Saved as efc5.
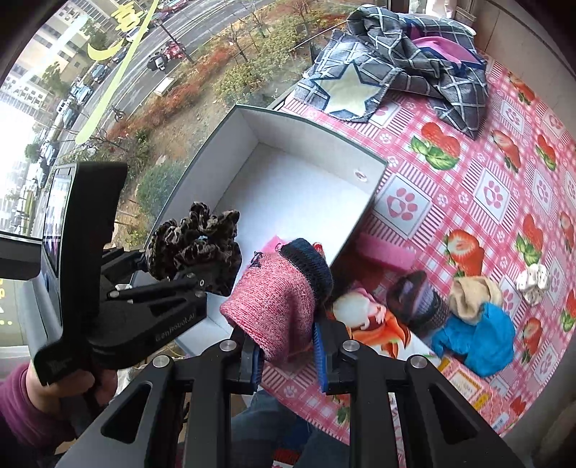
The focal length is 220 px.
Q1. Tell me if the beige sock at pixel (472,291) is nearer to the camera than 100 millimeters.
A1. Nope.

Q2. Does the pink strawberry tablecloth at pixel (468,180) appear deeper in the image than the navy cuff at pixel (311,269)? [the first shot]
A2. Yep.

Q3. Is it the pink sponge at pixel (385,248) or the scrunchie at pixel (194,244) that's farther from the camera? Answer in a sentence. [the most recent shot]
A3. It's the pink sponge.

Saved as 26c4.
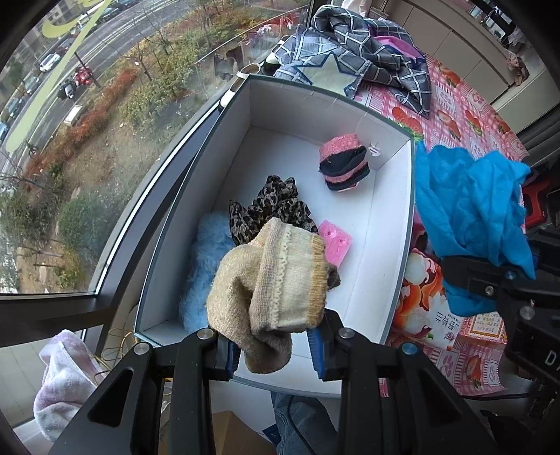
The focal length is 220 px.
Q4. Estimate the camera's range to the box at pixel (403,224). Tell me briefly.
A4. Looks like 181 millimeters.

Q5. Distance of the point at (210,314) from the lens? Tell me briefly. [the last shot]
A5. Approximately 80 millimeters.

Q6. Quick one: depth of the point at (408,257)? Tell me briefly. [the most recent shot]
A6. About 201 millimeters from the camera.

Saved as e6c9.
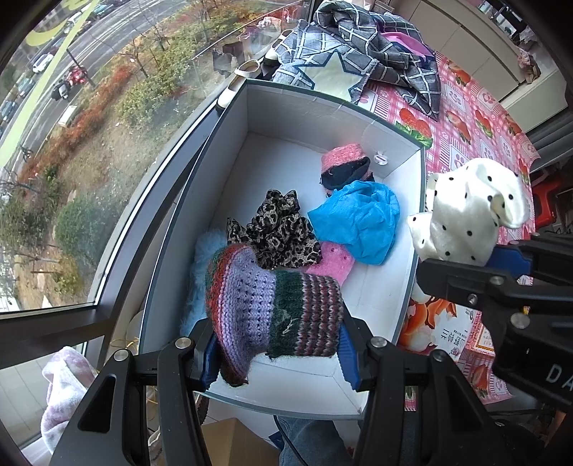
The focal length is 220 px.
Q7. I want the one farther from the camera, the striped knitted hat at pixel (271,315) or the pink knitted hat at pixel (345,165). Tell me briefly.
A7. Probably the pink knitted hat.

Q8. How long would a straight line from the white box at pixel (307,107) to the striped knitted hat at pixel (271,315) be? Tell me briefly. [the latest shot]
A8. Straight line: 209 millimeters.

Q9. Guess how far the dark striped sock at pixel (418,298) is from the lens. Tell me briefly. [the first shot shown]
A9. Around 204 millimeters.

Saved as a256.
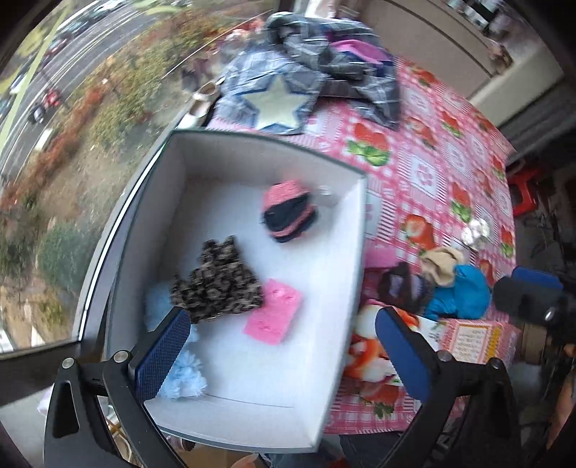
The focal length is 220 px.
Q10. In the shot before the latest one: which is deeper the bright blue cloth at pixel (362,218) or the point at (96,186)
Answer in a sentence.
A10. It's the point at (96,186).

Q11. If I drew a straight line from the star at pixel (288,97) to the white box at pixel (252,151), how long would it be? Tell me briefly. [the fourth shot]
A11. About 163 millimeters apart.

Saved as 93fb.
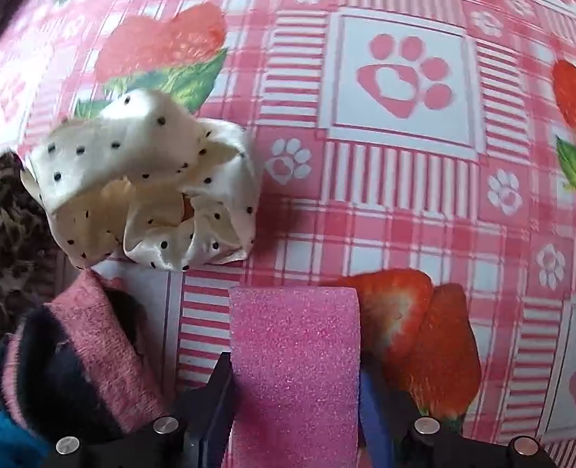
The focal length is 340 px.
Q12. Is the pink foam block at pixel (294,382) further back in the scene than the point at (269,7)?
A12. Nope.

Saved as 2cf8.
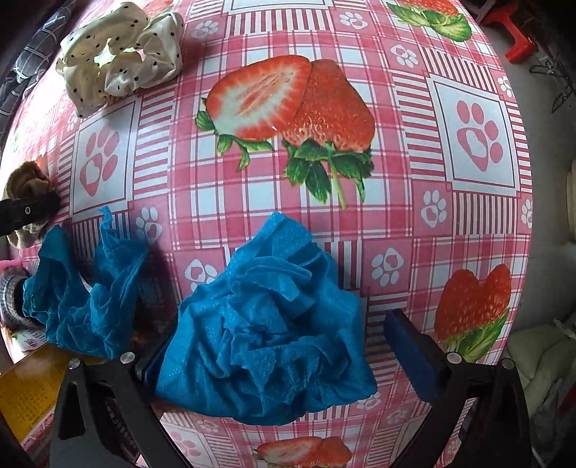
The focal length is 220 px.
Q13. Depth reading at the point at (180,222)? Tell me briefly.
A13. Estimated at 94 millimeters.

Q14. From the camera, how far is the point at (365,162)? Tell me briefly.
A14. 90 millimeters, roughly.

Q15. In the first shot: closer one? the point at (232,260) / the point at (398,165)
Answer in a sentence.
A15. The point at (232,260) is the nearer one.

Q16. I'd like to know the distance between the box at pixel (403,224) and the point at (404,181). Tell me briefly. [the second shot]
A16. 55 millimeters

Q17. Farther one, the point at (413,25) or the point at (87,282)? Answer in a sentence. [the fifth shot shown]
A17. The point at (413,25) is further.

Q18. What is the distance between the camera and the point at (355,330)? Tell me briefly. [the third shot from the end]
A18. About 203 millimeters from the camera.

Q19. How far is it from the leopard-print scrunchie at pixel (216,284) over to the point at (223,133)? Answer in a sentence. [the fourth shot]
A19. I'd say 148 millimeters.

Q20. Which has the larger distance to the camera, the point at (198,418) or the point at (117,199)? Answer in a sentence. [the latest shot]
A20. The point at (198,418) is farther.

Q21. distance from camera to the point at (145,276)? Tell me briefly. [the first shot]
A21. 251 millimeters from the camera.

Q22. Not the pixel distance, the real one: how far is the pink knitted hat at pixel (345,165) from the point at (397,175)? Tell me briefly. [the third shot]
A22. Best guess: 77 millimeters.

